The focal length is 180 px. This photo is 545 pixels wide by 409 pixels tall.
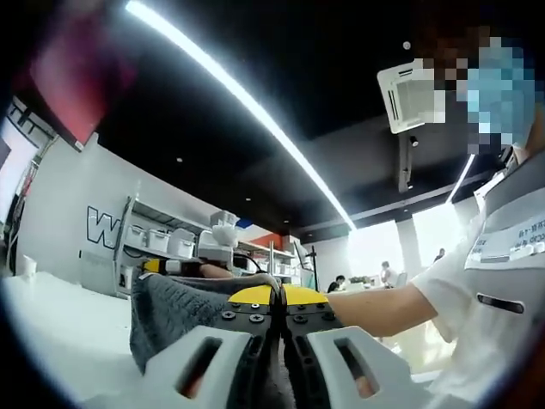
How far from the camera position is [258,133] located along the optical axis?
2.471 meters

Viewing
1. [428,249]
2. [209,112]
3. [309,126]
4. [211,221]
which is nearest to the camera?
[209,112]

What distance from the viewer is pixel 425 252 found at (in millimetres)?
3892

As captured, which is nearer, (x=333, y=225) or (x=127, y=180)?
(x=127, y=180)

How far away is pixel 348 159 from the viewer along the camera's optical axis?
10.020 ft

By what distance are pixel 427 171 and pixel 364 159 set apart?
6.743 ft

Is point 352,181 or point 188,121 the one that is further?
point 352,181

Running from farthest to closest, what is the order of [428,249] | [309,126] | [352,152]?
[428,249]
[352,152]
[309,126]

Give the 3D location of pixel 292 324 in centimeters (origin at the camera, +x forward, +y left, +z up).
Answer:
(6.7, -0.9, -5.3)

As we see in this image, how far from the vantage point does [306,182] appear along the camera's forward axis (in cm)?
361.1

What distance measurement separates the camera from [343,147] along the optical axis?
2.798 meters

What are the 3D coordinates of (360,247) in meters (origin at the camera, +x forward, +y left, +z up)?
(5.145, -2.776, -1.376)

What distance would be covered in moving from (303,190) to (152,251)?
10.035ft

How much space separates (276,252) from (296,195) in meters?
1.414

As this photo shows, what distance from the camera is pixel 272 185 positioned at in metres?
3.596

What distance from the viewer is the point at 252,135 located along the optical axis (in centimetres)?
248.5

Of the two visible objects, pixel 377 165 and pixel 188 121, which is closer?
pixel 188 121

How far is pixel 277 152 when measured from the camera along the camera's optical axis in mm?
2829

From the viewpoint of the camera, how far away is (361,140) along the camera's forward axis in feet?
8.569

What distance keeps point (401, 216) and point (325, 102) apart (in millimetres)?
4716

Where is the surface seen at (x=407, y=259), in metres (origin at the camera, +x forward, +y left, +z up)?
(4.186, -4.086, -1.665)

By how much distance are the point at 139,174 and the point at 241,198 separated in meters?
2.133

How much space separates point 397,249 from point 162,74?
663.9 cm
